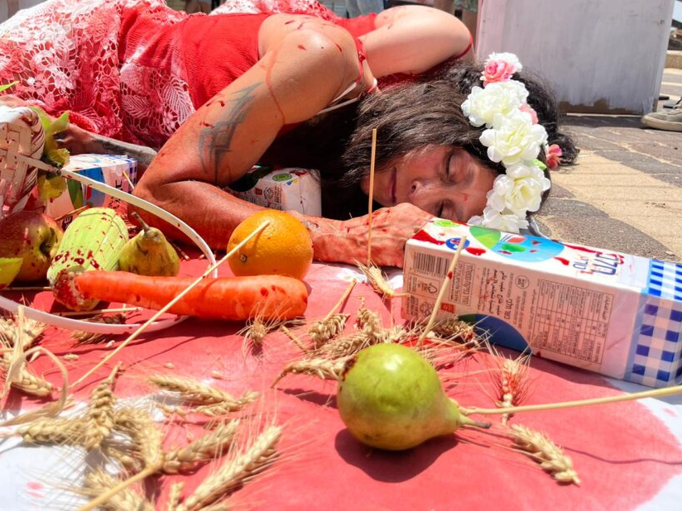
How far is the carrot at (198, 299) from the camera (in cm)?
53.0
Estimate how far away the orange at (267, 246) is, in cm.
57.3
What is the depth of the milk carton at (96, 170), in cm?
77.4
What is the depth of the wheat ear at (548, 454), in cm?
38.9
